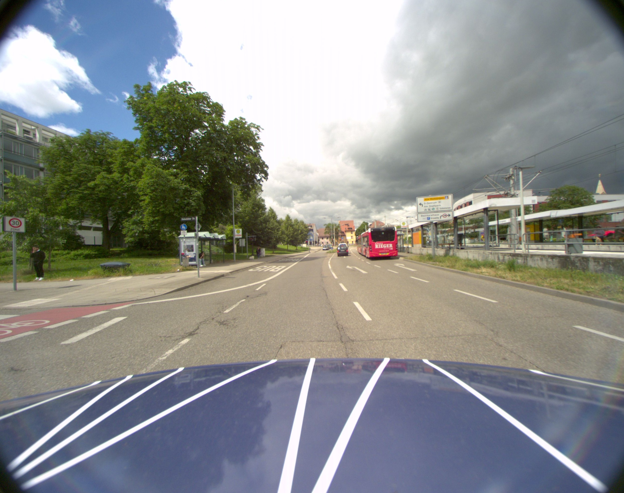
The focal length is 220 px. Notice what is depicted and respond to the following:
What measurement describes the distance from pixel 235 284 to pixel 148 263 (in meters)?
11.6

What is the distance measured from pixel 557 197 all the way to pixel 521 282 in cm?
3277

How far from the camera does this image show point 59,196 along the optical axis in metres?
22.0

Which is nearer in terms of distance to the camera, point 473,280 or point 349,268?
point 473,280

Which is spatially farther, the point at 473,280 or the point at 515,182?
the point at 515,182

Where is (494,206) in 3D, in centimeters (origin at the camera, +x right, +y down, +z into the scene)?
(984, -229, 1193)

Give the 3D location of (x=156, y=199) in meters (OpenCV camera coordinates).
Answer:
(-14.72, -4.60, 20.58)

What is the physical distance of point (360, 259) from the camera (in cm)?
2526

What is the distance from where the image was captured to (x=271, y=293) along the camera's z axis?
27.6ft

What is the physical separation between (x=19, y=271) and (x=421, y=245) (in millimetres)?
32976

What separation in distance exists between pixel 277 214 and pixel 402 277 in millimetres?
35547

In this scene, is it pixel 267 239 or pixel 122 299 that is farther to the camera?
pixel 267 239

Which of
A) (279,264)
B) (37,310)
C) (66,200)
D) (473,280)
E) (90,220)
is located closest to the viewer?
(37,310)

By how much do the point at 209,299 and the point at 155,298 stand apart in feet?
6.80

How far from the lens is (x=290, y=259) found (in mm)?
29884

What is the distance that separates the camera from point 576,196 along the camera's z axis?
27.0 metres

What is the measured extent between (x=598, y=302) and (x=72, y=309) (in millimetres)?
14009

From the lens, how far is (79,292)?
29.4 ft

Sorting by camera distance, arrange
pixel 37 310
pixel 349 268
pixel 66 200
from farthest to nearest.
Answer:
pixel 66 200 → pixel 349 268 → pixel 37 310

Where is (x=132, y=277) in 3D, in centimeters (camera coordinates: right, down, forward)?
(-1002, 161, 1216)

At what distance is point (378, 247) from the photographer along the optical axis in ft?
65.1

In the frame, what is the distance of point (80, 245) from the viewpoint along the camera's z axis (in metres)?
25.1

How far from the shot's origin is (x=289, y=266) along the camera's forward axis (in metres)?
20.1
